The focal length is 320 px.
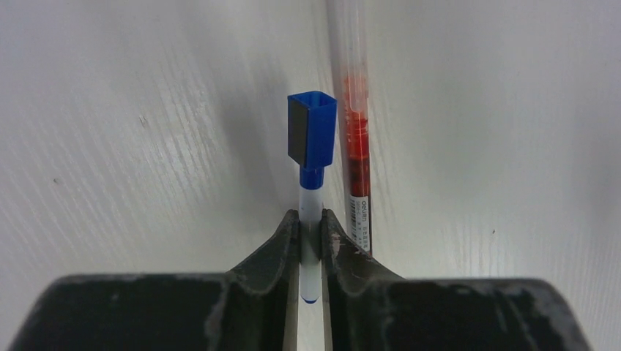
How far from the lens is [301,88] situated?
131mm

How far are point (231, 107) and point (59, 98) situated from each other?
0.203 feet

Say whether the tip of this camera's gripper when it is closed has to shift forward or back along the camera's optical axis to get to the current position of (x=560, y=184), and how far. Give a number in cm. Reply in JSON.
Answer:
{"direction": "forward", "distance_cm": 2.5}

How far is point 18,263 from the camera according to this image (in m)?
0.133

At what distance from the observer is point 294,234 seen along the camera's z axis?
0.379 ft

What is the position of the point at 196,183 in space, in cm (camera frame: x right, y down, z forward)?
(-5.1, 0.3, 13.6)

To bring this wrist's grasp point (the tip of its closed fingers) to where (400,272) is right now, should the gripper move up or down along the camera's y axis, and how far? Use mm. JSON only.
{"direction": "down", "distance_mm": 34}

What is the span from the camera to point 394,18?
0.128 m

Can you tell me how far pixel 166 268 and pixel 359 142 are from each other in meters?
0.106

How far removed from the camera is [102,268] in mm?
141

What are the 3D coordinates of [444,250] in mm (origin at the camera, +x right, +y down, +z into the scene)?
(71, 41, 174)

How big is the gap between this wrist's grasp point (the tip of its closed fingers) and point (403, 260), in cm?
6.0

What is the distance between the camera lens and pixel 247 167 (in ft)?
0.451

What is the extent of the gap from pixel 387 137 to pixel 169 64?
9.5 cm

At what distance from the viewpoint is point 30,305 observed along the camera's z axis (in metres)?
0.140

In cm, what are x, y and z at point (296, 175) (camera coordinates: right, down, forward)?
(-0.9, -0.1, 14.3)

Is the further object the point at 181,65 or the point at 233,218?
the point at 233,218

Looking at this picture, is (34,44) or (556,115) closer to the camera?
(34,44)

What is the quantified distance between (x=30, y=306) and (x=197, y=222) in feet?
0.274

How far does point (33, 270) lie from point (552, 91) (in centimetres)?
25.2

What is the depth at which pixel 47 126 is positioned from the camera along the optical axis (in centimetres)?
11.8

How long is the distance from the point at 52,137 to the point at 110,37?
0.044 meters

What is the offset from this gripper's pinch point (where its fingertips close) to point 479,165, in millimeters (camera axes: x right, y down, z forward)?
(85, -24, 10)

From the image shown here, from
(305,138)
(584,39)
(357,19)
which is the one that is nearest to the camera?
(305,138)

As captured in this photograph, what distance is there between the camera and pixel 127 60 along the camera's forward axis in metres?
0.115

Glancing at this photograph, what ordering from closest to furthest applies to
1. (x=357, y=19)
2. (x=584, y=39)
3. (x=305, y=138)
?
(x=305, y=138) → (x=357, y=19) → (x=584, y=39)

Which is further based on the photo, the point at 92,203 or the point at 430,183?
the point at 430,183
